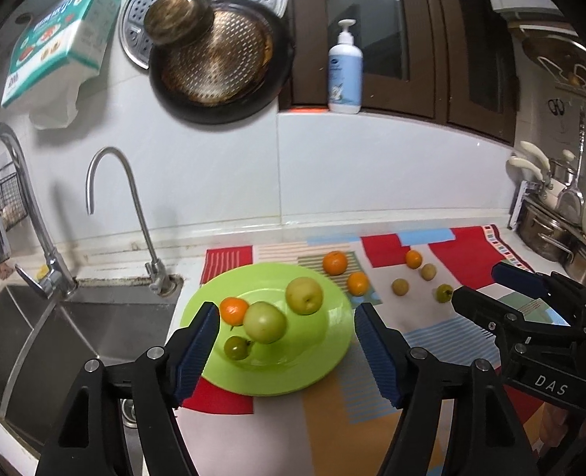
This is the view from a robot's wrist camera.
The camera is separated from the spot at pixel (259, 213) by 43.6 centimeters.
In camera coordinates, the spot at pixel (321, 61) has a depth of 36.4 centimeters.
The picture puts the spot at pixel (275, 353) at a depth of 25.4 centimeters.
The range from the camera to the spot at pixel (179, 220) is 41.7 centimeters.
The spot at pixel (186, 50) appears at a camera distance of 23.6 centimeters.
